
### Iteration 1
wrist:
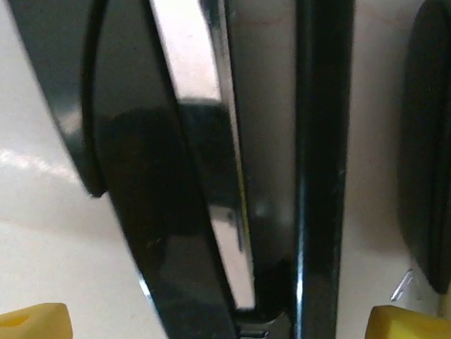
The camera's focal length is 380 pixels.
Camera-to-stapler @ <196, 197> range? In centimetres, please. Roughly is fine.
7 centimetres
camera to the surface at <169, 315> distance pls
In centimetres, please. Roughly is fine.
8 centimetres
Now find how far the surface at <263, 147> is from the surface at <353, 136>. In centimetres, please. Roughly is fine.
2 centimetres

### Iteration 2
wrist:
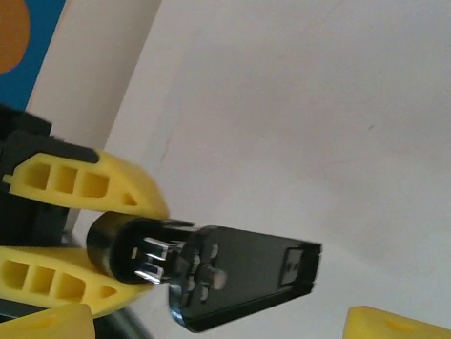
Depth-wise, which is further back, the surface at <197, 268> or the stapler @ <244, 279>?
the stapler @ <244, 279>
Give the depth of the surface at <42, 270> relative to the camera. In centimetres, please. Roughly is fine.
15 centimetres

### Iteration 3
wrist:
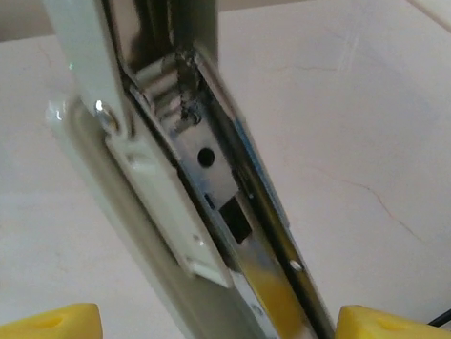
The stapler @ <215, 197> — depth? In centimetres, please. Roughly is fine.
7 centimetres
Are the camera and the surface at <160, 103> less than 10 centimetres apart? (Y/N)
Y

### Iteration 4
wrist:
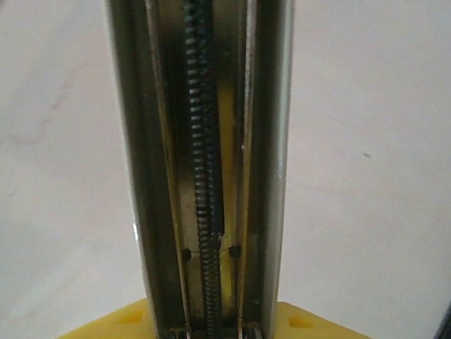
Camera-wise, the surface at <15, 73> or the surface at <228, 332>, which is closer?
the surface at <228, 332>
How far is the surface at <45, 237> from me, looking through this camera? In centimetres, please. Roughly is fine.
32 centimetres
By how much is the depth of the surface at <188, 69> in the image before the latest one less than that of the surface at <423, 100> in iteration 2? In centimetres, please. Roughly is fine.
21 centimetres
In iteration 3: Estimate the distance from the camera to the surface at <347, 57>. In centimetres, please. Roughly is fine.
55 centimetres
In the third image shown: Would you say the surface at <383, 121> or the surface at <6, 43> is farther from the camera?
the surface at <6, 43>
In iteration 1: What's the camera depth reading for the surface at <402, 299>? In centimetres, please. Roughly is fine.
12 centimetres
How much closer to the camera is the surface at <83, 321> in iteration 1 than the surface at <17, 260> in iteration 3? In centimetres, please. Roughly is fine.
19 centimetres
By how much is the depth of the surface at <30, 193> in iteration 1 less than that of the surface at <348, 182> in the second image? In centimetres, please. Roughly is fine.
19 centimetres
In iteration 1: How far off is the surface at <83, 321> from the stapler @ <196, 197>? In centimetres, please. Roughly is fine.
8 centimetres
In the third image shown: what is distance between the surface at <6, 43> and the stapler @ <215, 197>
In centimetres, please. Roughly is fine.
61 centimetres
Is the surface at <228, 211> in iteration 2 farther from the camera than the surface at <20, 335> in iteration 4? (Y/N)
Y
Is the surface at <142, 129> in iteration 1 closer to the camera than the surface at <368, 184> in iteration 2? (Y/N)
Y
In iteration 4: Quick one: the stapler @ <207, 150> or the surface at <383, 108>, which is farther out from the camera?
the surface at <383, 108>
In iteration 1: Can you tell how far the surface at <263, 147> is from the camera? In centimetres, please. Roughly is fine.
10 centimetres
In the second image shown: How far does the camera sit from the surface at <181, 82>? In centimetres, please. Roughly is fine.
53 centimetres
